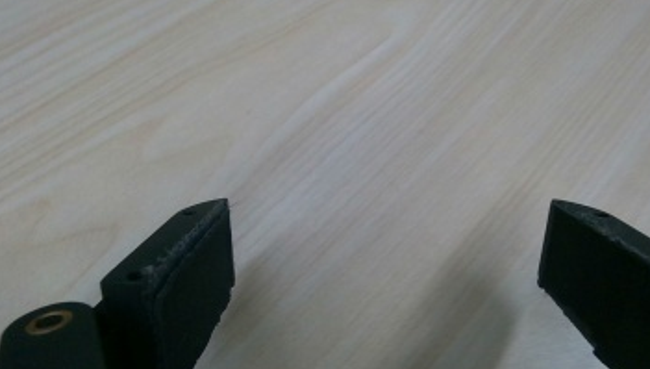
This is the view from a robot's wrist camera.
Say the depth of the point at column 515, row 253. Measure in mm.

114

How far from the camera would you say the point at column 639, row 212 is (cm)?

12.0

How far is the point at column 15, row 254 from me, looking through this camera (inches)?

4.6

